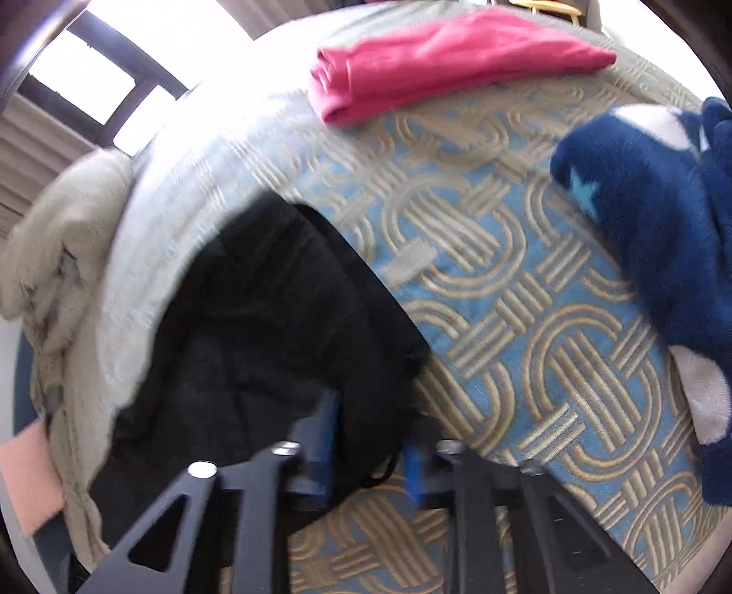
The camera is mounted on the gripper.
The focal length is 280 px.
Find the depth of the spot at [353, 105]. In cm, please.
20.1
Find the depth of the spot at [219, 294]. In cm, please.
21.1
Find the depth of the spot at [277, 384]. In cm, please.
17.2
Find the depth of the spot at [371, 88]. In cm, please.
18.5
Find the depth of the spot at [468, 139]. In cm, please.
17.6
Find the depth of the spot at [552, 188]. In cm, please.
14.1
